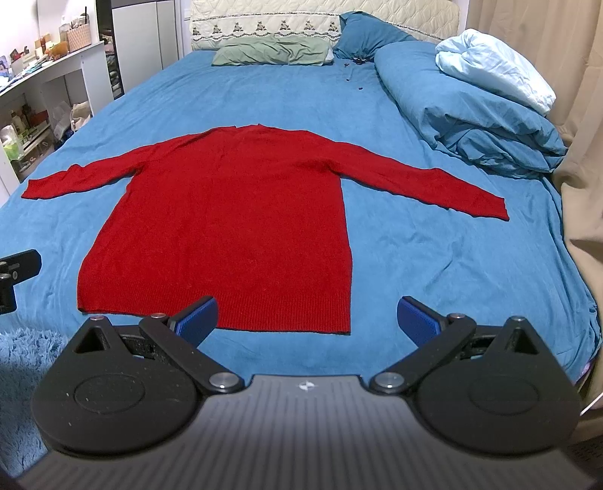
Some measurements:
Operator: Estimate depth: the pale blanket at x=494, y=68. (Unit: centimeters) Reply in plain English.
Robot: 49.6 centimeters.
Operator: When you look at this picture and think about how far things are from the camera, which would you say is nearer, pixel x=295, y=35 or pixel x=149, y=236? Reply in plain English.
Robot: pixel x=149, y=236
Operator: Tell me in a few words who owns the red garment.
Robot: Can't tell from the photo.
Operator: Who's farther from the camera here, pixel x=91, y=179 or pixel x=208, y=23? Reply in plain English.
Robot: The farther one is pixel x=208, y=23.
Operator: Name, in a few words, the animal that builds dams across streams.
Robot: The beaver.
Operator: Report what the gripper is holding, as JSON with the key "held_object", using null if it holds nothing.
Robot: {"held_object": null}
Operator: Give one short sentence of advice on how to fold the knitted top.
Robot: Smooth it flat and fold the sleeves inward before folding the body, without pulling on the knit.
